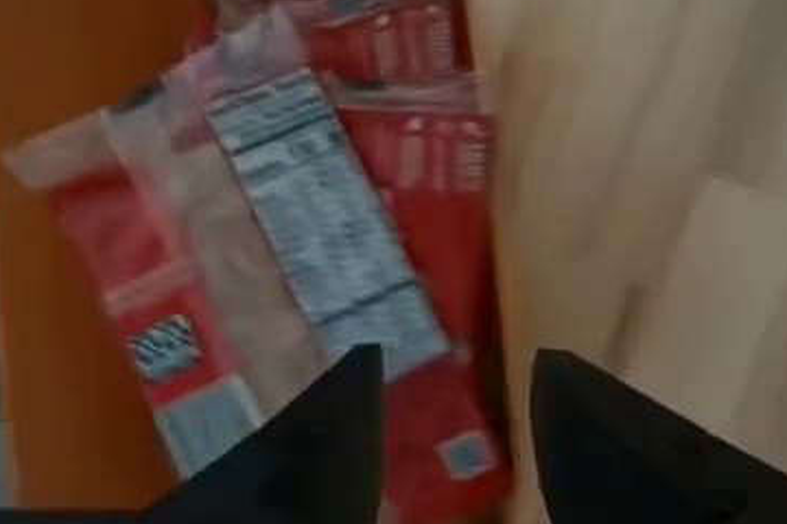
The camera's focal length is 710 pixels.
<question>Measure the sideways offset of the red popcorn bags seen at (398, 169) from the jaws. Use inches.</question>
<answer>0.5 in to the left.</answer>
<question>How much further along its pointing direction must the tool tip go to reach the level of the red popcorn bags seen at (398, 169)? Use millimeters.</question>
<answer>132 mm.</answer>
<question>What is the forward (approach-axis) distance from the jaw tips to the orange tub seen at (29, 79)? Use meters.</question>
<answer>0.174 m.</answer>
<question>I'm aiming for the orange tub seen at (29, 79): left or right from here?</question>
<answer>Left.</answer>
